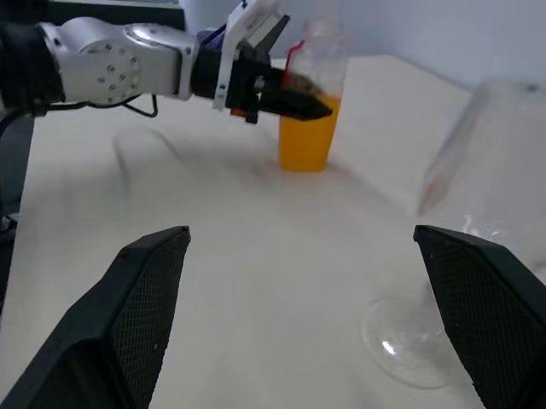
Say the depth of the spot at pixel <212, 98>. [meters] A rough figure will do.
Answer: Maybe 0.33 m.
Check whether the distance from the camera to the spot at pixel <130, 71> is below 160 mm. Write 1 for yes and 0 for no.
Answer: 0
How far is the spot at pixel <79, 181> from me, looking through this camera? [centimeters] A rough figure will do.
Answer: Roughly 35 cm from the viewpoint.
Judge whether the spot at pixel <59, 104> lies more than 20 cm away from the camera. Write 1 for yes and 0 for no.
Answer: 1
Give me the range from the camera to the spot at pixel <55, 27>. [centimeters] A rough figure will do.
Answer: 27 cm.
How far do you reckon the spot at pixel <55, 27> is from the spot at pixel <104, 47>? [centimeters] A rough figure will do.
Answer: I get 4 cm.
